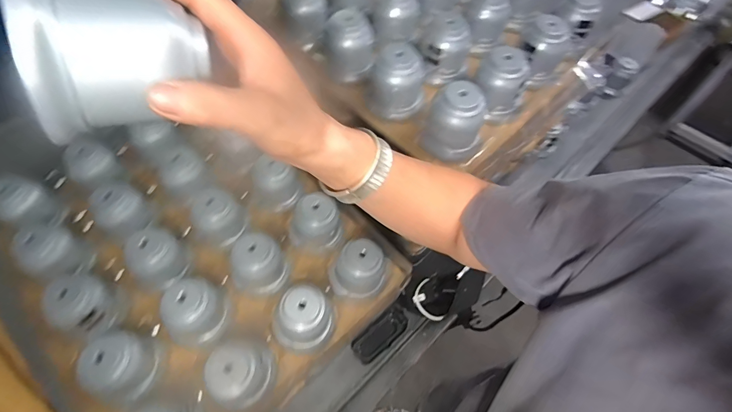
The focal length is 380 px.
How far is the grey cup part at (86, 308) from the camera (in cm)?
50.9
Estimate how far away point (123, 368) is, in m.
0.44
